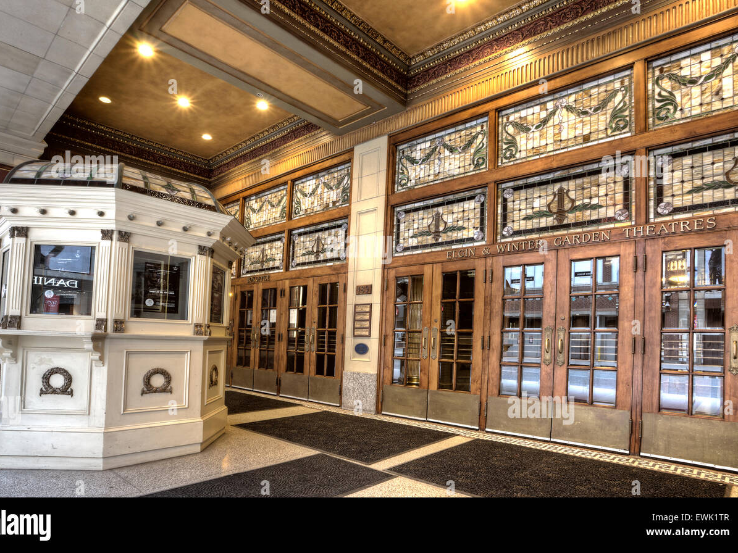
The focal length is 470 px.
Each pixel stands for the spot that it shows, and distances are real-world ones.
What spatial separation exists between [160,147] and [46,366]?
7792mm

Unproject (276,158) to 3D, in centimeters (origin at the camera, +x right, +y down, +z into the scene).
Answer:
(-185, -236, 933)

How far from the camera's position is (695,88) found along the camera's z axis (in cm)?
463

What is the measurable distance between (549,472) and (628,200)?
2846mm

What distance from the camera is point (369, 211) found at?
7338 mm

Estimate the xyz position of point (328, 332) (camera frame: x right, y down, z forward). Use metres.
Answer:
(-0.68, 0.92, 7.76)

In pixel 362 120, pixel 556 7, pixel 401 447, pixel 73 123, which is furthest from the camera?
pixel 73 123

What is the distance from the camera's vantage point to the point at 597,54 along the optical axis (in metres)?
5.16

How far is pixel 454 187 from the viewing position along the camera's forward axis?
633cm

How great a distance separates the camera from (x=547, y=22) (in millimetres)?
5575

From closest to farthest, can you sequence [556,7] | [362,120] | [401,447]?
[401,447] < [556,7] < [362,120]

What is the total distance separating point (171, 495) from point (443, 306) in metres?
4.08

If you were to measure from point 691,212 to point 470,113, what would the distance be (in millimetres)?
2900

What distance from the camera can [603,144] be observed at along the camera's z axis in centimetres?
507

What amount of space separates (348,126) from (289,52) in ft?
6.36

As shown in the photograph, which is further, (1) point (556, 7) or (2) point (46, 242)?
(1) point (556, 7)

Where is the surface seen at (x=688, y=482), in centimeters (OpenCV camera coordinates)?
(251, 162, 375)

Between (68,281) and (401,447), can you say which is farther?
(401,447)

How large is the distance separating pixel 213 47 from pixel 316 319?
4.29 m

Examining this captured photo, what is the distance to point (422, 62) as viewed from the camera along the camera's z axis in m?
6.78

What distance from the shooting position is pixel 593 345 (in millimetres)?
4904

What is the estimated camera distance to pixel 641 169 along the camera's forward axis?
15.8 feet

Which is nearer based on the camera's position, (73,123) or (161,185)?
(161,185)
